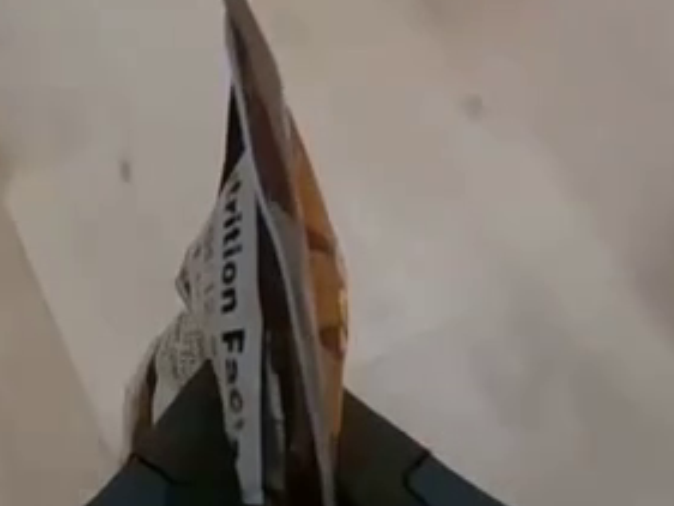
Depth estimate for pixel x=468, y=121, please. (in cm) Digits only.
22.8
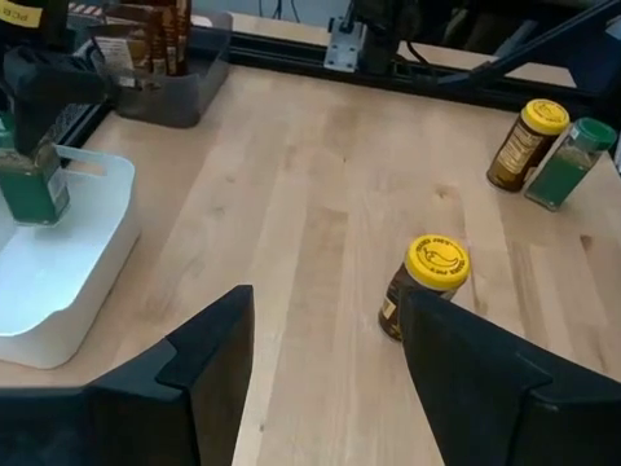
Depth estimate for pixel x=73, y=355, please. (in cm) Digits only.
35.0
